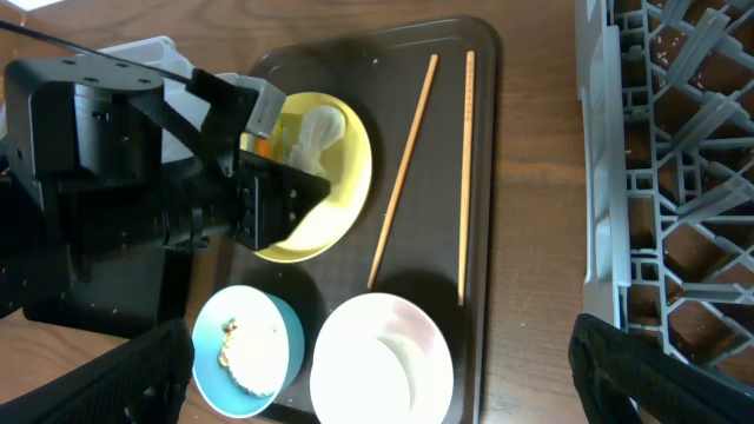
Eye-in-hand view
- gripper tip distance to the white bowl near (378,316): 233 millimetres
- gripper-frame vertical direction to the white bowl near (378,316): down
